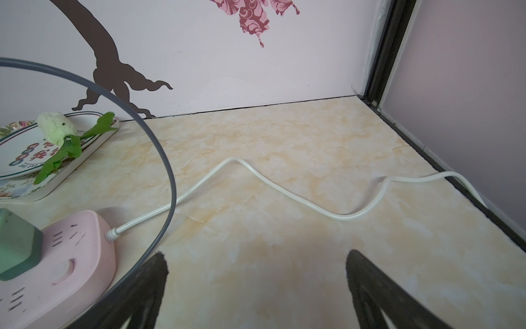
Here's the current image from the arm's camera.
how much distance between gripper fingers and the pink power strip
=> Distance is 0.190 meters.
